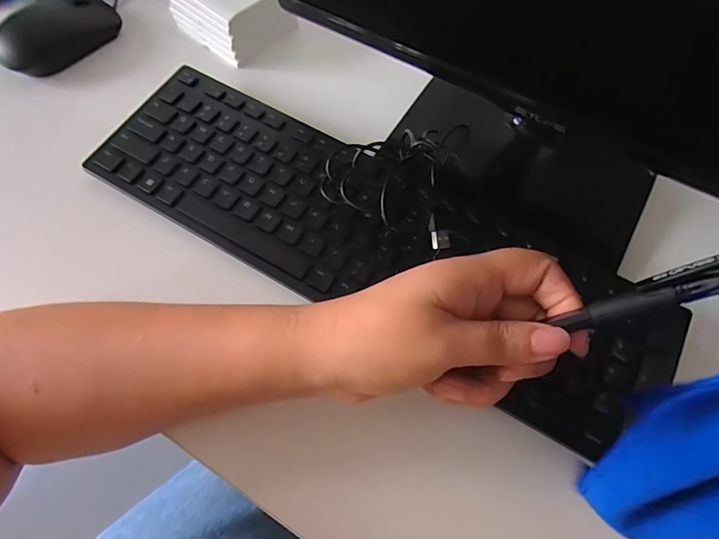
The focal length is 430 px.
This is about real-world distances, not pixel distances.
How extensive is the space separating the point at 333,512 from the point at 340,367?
12.7cm

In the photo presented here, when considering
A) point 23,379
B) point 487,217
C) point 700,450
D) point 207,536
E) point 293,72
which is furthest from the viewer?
point 293,72

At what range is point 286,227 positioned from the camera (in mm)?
308

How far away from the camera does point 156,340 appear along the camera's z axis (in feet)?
0.690

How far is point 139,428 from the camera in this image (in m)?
0.228

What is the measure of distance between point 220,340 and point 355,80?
0.390 metres

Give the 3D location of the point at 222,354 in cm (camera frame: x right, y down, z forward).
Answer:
(-6.7, 4.2, 20.7)

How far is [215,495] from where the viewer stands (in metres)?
0.407

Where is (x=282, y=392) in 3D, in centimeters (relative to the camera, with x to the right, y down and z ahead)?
(-3.9, 6.2, 21.3)

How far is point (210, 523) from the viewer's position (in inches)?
15.11

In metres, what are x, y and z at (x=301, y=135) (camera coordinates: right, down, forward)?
(-0.045, -0.105, 0.337)

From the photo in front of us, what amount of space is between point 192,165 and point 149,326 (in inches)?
6.22

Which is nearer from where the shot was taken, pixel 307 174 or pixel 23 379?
pixel 23 379

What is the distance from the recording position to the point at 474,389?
0.210 meters

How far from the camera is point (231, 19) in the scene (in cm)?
36.0

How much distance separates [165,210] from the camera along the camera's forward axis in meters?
0.315

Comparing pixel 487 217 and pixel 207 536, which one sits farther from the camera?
pixel 207 536

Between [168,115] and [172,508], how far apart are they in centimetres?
36.2

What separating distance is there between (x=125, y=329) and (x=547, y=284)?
0.208m

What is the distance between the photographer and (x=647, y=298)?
0.176m

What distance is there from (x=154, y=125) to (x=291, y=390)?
25.2 centimetres

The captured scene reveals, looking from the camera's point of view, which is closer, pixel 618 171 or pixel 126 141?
pixel 126 141

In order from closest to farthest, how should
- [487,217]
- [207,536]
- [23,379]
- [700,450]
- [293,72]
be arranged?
[700,450], [23,379], [487,217], [207,536], [293,72]
